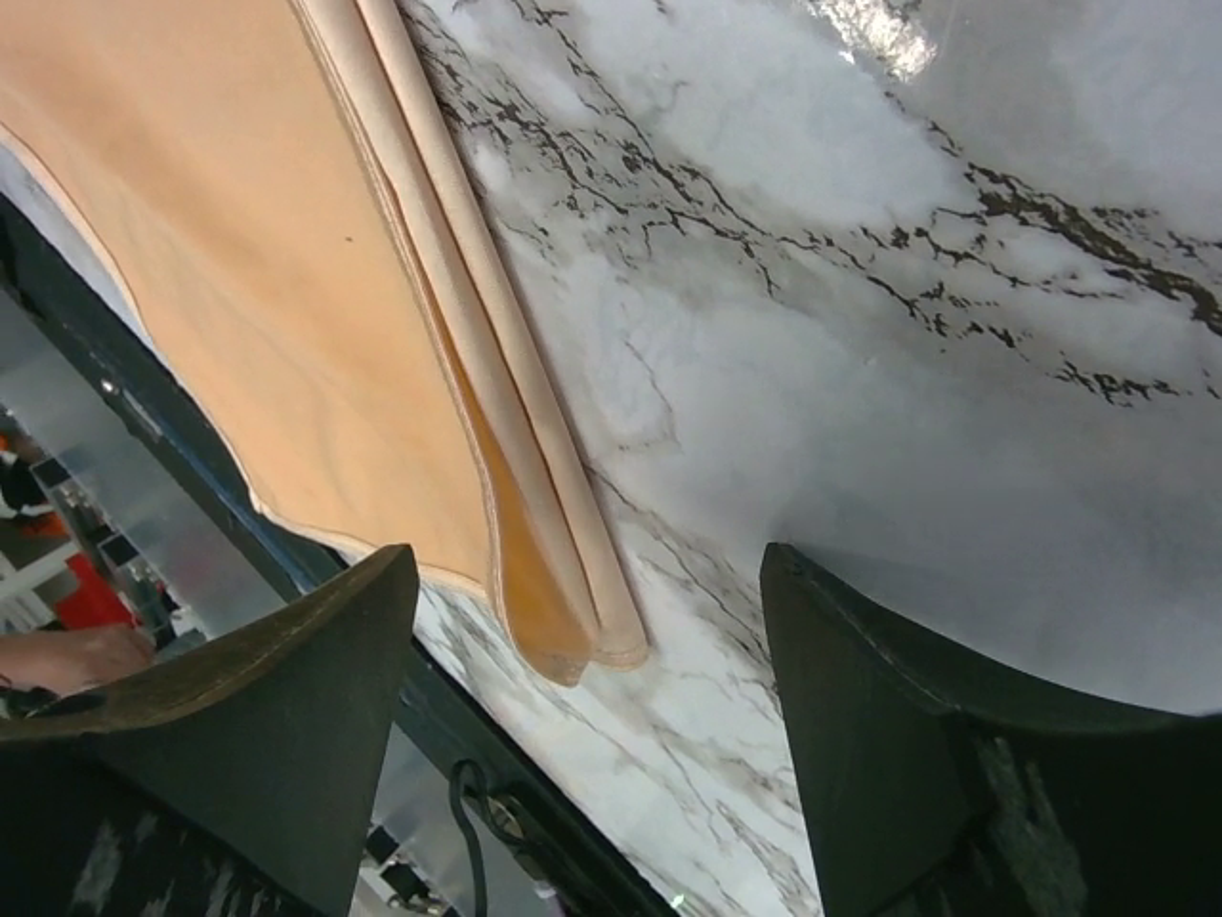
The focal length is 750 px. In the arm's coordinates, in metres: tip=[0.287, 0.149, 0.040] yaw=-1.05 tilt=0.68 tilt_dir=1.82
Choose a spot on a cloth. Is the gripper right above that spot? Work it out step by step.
Cloth: pixel (252, 161)
Going straight down, the gripper lands at: (658, 493)
Offset right in the image ≈ -0.127 m
Offset up in the image ≈ 0.048 m
Image right, in the arm's axes = (cos(yaw), sin(yaw)) = (cos(-1.05), sin(-1.05)) = (0.498, -0.867)
Image up, in the arm's axes = (-sin(yaw), cos(yaw)) = (0.867, 0.498)
Move = offset right · image right + offset up · image up = -0.127 · (0.498, -0.867) + 0.048 · (0.867, 0.498) = (-0.022, 0.134) m
Goal = tip + move = (0.287, 0.149) + (-0.022, 0.134) = (0.265, 0.283) m
Distance to move = √((-0.022)² + 0.134²) = 0.136 m
Lined up (within 0.02 m)? 0.136 ≥ 0.02, so no
